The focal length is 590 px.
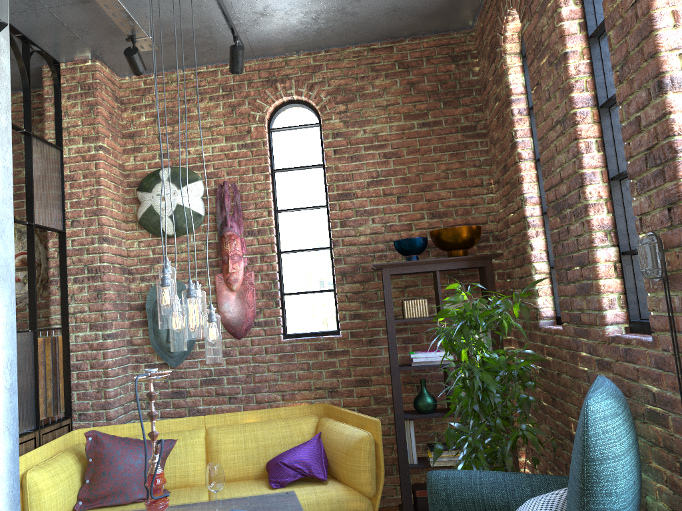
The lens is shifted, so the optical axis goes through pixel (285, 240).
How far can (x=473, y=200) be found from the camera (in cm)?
408

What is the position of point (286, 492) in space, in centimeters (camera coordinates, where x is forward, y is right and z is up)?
(298, 1, -128)

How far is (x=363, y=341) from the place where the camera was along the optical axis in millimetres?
4080

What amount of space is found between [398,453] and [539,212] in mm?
1685

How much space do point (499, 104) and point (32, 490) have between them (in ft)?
11.4

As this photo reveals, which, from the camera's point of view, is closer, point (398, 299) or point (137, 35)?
point (137, 35)

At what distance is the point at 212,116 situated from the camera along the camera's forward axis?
4.42m

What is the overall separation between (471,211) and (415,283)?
0.64 metres

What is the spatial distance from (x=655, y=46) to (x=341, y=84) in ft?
8.77

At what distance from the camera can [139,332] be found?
14.1 feet

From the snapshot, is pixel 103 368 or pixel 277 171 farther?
pixel 277 171

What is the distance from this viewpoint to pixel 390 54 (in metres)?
4.28

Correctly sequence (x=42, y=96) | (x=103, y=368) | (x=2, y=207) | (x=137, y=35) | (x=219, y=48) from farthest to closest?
(x=42, y=96) → (x=219, y=48) → (x=103, y=368) → (x=137, y=35) → (x=2, y=207)

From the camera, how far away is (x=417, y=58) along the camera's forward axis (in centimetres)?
425

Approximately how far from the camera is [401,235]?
4123 mm

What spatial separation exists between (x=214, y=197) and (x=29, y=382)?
5.74 feet

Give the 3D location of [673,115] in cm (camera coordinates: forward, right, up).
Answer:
(176, 116, 37)

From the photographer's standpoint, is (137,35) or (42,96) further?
(42,96)

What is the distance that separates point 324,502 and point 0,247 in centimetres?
220

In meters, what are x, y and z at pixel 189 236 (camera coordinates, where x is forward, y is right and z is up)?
(4.34, -0.71, 0.03)

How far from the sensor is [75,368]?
3972 mm

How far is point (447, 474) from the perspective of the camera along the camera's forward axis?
253 cm

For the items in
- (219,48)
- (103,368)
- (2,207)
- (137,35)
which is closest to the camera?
(2,207)
